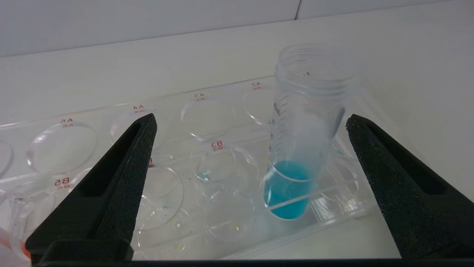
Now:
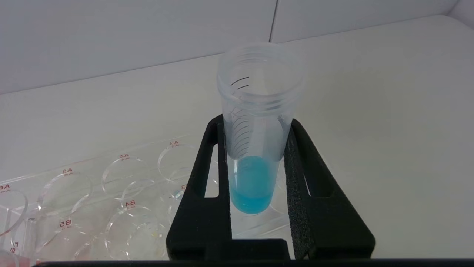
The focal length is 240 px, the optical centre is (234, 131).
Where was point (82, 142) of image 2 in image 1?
[85, 90]
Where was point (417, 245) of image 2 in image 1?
out of view
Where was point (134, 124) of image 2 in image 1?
[149, 73]
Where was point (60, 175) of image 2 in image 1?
[55, 126]
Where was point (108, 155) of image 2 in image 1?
[117, 107]
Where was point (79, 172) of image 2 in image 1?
[81, 124]
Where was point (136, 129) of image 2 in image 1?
[151, 79]
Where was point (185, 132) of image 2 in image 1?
[211, 85]
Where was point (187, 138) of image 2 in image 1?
[213, 92]
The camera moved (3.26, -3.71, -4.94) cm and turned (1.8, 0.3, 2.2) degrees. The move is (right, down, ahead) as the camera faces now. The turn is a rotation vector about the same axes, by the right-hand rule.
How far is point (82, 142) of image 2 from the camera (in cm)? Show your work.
Same point in image 1: (85, 90)
Lens distortion: small
Without the rotation = (85, 90) rotated by (-1.8, -0.3, -2.2) degrees = (83, 103)
Parallax in y = 103 - 142 = -39 px
Pixels from centre = 103 - 131 = -28 px
Depth = (focal length * move down - pixels from centre * move ahead) / parallax = (240 * (-3.71) - (-28) * (-4.94)) / (-39) = (-890.4 - 138.32) / (-39) = -1028.72 / (-39) = 26.4 cm
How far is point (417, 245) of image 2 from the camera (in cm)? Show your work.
Same point in image 1: out of view, so can't triangulate
Estimated depth: about 22.3 cm
